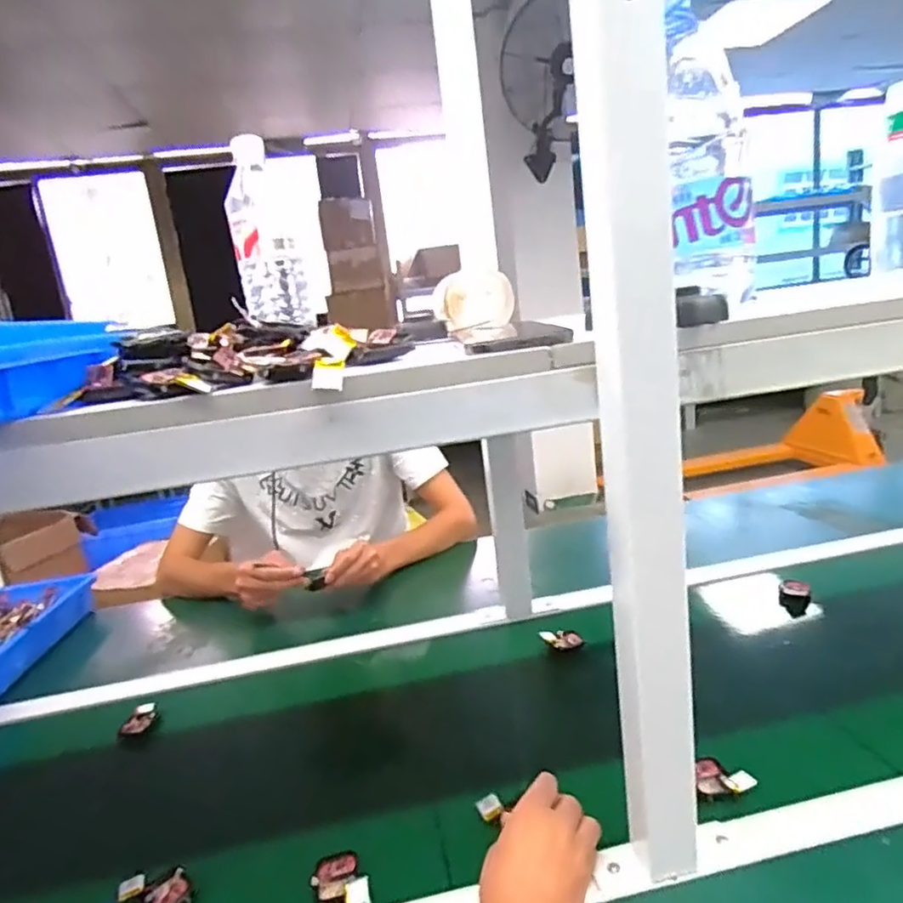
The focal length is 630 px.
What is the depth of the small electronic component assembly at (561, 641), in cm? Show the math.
Edge pixels: (542, 641), (584, 640)
Actual size ≈ 5.6 cm
Size in pixels = √((584 − 542)² + (641 − 640)²) = 42 px
Depth = focal length × actual size / size in pixels = 630 × 5.6 / 42 = 84.0 cm
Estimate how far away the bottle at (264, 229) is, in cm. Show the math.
Edge pixels: (239, 134), (283, 322)
Actual size ≈ 20.2 cm
Size in pixels = √((283 − 239)² + (322 − 134)²) = 193 px
Depth = focal length × actual size / size in pixels = 630 × 20.2 / 193 = 65.9 cm
